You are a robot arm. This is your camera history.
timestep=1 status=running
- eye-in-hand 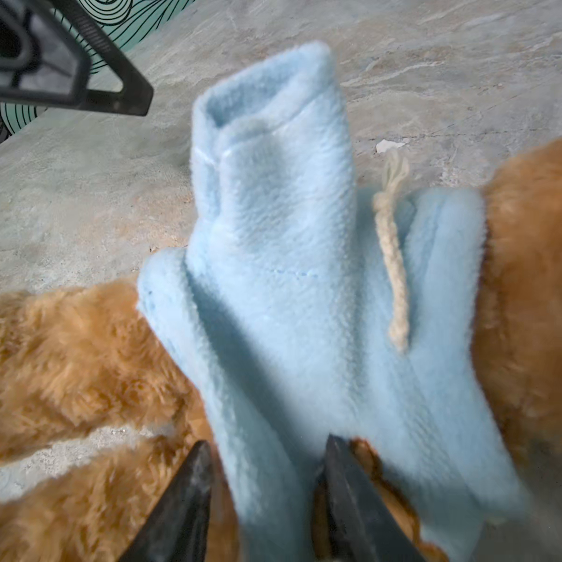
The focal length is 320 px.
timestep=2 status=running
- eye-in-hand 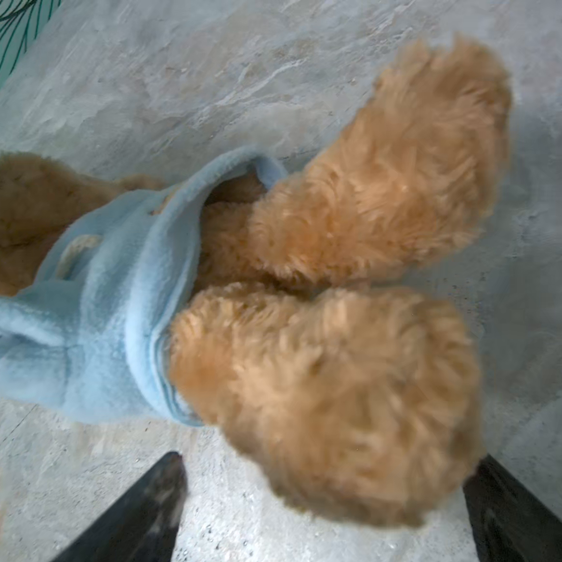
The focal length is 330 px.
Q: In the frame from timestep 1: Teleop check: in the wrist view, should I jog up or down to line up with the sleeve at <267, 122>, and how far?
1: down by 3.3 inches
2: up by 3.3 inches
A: 2
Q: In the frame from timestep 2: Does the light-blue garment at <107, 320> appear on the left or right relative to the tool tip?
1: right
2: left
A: 2
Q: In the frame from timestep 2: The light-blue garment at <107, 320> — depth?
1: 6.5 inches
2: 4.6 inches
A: 2
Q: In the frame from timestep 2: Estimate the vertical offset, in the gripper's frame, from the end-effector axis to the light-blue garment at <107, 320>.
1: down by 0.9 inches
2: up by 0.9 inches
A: 2
